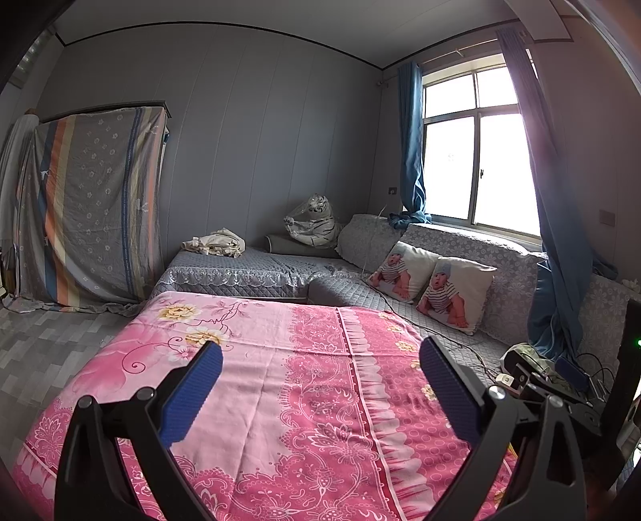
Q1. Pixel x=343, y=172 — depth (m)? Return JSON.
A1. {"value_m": 2.63}

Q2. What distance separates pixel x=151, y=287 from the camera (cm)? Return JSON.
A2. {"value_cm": 164}

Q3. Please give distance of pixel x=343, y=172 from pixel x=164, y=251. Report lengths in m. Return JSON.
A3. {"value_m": 2.09}

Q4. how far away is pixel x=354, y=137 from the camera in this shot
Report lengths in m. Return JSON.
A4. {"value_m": 2.57}

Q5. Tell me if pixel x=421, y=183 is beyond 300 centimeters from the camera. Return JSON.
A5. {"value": false}

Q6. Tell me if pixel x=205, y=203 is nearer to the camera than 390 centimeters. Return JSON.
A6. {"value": true}

